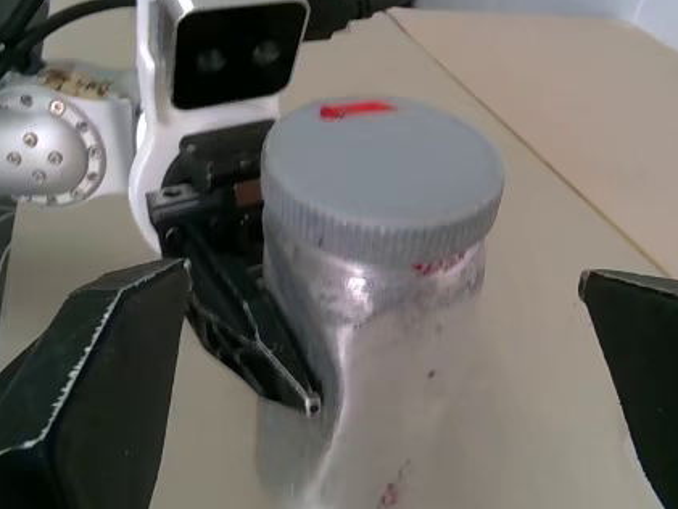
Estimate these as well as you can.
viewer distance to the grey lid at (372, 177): 126mm
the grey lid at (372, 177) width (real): 49mm
